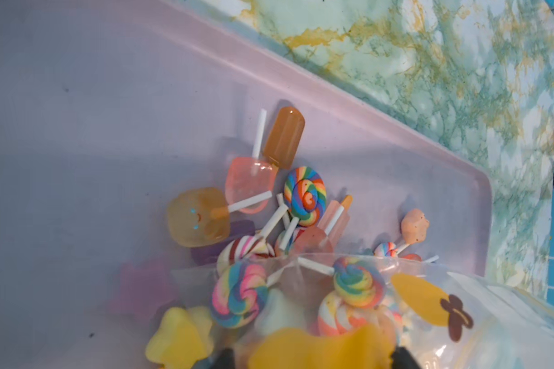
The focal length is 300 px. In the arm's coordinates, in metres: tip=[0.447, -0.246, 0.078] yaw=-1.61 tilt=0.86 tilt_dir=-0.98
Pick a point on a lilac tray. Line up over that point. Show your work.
Lilac tray: at (56, 101)
Spot straight below the gripper: (308, 364)
Gap right in the picture: about -0.058 m
Gap up in the picture: about 0.078 m
Picture right, in the arm's axes = (cos(yaw), sin(yaw)) = (cos(-1.61), sin(-1.61)) = (-0.039, -0.999)
Picture up, in the arm's axes = (-sin(yaw), cos(yaw)) = (0.999, -0.039)
Move = gap right * picture right + gap up * picture up = -0.058 * (-0.039, -0.999) + 0.078 * (0.999, -0.039) = (0.080, 0.055) m
Target = tip + move = (0.447, -0.246) + (0.080, 0.055) = (0.527, -0.191) m
Distance to move = sqrt(0.080^2 + 0.055^2) = 0.097 m
Already lined up (within 0.02 m)? 0.097 >= 0.02, so no
